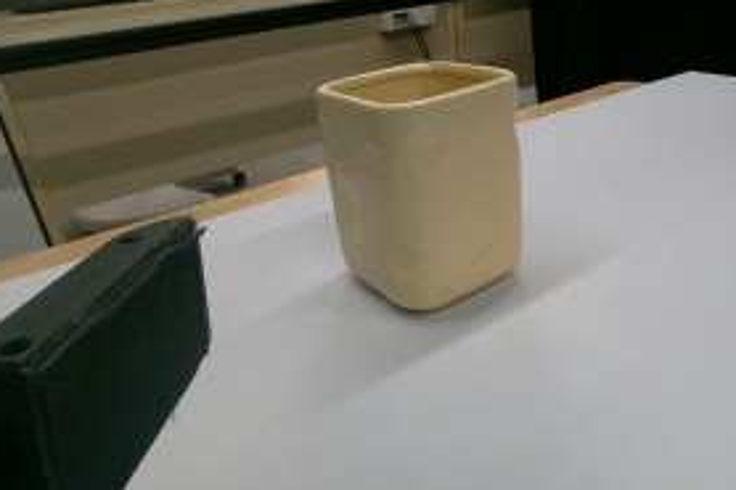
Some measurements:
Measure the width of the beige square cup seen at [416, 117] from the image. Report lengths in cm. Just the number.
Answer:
9.5
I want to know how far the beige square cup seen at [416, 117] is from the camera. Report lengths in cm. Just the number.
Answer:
24.3
